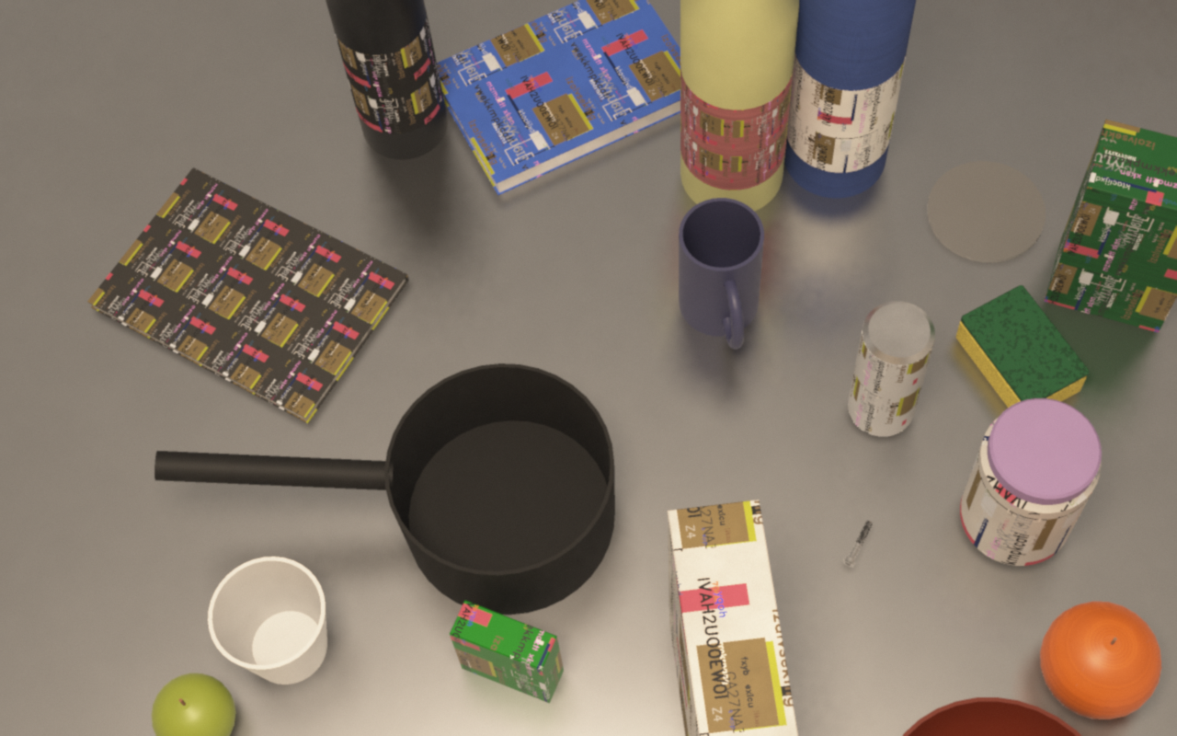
[request] What is the Euclidean distance between the mug located at <720, 289> and the sponge located at <1021, 350>?
A) 0.52 m
B) 0.24 m
[reply] B)
[request] Tell me the distance from the camera to pixel <646, 337>.
A) 2.88 m
B) 5.70 m
C) 1.45 m
D) 0.73 m
[reply] C)
[request] What's the z-distance of the can located at <890, 367> from the camera?
A) 2.75 m
B) 1.29 m
[reply] B)
[request] How far does the camera sit from the mug located at <720, 289>?
A) 0.94 m
B) 1.38 m
[reply] B)
[request] Is it more than 2.7 m from the camera to the sponge located at <1021, 350>?
A) No
B) Yes
[reply] A)
[request] Quick one: pixel <782, 214> or pixel <209, 459>, which is farther out from the camera?
A) pixel <209, 459>
B) pixel <782, 214>
[reply] B)
